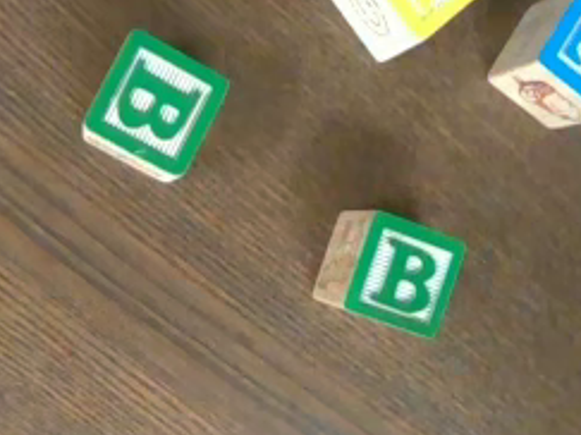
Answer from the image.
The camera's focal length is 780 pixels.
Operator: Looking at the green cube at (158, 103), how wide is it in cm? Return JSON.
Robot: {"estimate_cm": 3.0}
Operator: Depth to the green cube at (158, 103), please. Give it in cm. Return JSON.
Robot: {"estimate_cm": 20.7}
